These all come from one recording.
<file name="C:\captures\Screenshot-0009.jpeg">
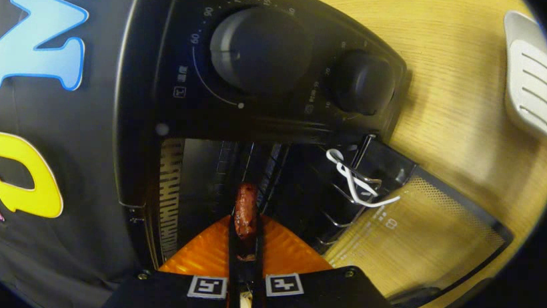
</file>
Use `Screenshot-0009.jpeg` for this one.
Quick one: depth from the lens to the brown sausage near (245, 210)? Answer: Its depth is about 12.4 centimetres.
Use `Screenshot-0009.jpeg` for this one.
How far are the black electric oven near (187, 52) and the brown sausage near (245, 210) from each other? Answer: Straight line: 10.0 centimetres.
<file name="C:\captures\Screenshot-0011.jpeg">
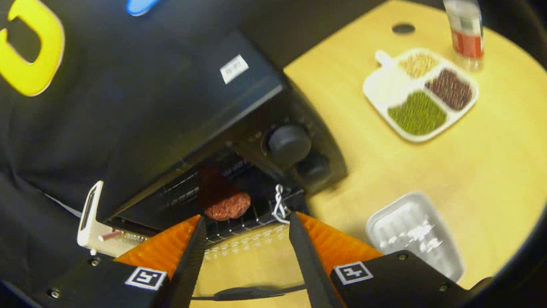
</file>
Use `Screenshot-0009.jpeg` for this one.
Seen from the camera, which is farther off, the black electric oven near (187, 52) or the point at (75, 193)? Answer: The more distant is the point at (75, 193).
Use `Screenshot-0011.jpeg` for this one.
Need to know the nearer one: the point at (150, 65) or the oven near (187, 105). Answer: Looks like the oven near (187, 105).
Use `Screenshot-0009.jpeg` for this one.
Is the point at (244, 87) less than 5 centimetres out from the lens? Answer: no
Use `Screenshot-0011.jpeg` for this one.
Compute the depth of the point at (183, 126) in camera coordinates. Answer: That's 20.3 centimetres.
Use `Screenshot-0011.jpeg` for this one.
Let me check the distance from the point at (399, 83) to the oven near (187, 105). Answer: Straight line: 31.0 centimetres.
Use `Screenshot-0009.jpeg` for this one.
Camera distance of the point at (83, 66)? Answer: Its depth is about 23.0 centimetres.
